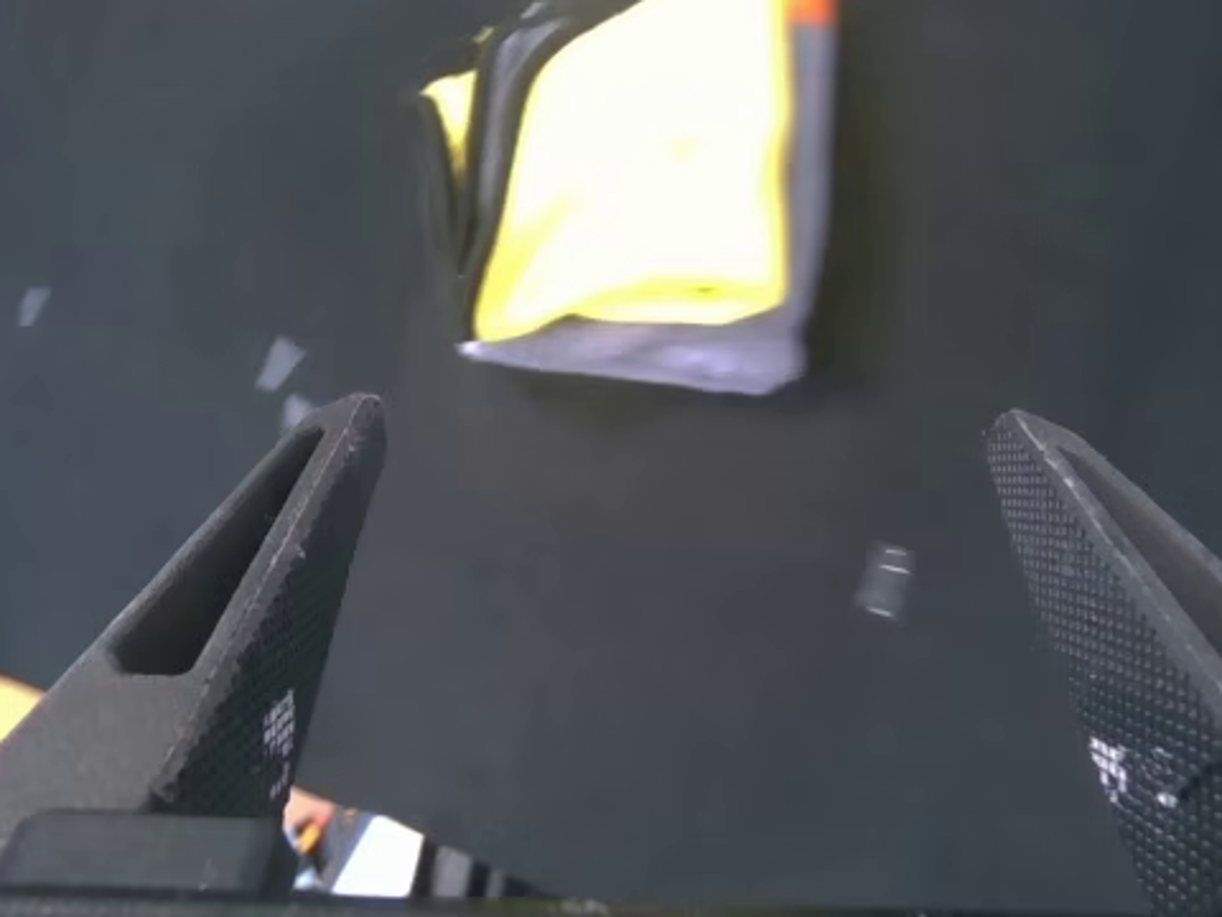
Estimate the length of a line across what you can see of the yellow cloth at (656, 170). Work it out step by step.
True span ≈ 11.1 cm
Edges: (512, 170), (785, 170)
Span in the image = 785 - 512 = 273 px
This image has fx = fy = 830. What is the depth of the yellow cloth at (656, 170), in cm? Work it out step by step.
Depth = focal length × true span / span in the image = 830 × 11.1 / 273 = 33.7 cm
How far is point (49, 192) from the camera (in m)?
0.543
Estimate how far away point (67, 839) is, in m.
0.063
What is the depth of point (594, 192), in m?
0.332
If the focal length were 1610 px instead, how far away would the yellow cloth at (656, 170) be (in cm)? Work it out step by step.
Depth = focal length × true span / span in the image = 1610 × 11.1 / 273 = 65.5 cm
